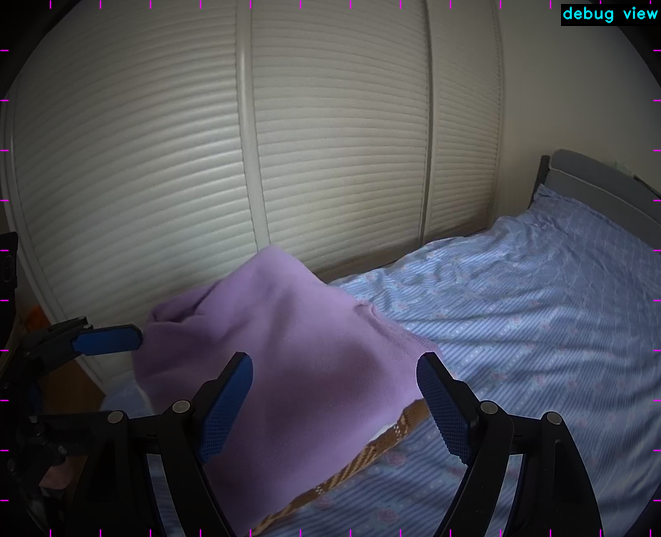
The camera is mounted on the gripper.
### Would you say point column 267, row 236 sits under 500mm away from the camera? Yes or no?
no

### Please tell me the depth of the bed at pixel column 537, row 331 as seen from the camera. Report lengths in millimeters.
309mm

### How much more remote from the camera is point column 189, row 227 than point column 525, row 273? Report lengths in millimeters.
212mm

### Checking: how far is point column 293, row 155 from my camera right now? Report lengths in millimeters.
754mm

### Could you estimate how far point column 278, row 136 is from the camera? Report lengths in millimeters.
689mm

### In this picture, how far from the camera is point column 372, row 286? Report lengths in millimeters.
464mm

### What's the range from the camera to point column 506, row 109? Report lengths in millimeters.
1200mm

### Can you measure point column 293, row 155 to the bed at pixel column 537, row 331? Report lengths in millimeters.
811mm

